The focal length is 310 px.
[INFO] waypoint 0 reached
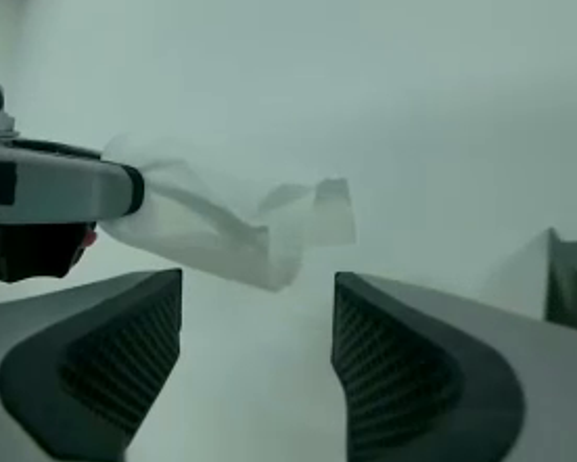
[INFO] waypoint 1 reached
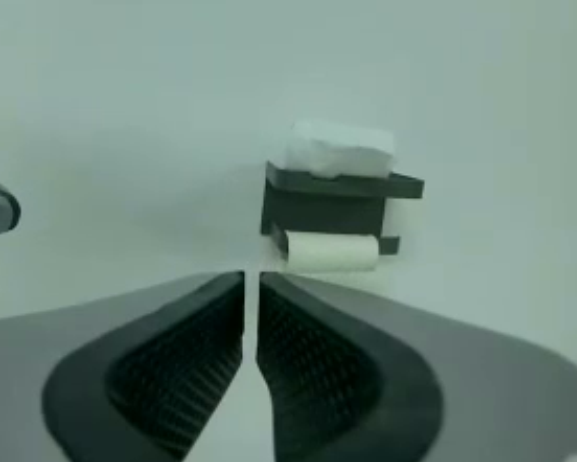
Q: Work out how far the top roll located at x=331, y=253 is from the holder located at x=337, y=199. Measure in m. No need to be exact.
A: Looks like 0.07 m.
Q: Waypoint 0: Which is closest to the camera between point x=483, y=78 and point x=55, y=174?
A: The nearer one is point x=55, y=174.
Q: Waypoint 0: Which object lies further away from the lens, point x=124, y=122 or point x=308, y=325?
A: It would be point x=124, y=122.
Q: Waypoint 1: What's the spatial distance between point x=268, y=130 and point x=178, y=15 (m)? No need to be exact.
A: roughly 0.18 m
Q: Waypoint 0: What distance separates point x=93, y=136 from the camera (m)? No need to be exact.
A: Approximately 0.46 m.
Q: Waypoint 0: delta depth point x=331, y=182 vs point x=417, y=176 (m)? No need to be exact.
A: Point x=331, y=182 sits 0.03 m further back.
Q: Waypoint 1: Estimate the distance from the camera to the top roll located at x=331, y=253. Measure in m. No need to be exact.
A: About 0.34 m from the camera.
